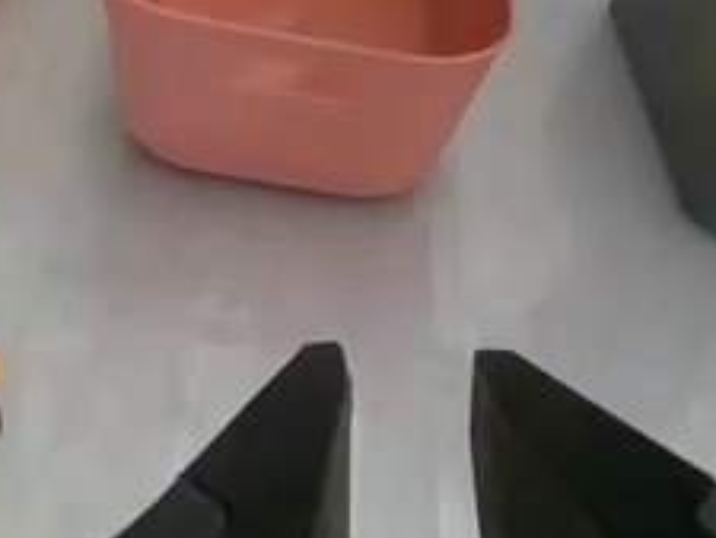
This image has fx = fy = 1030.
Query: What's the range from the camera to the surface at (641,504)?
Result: Close to 2.9 in.
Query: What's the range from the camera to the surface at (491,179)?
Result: Close to 16.3 in.
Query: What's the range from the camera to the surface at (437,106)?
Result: Close to 13.7 in.
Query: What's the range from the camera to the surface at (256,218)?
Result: Close to 14.8 in.
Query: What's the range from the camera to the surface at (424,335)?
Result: Close to 14.0 in.
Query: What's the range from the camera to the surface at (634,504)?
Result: Close to 2.9 in.
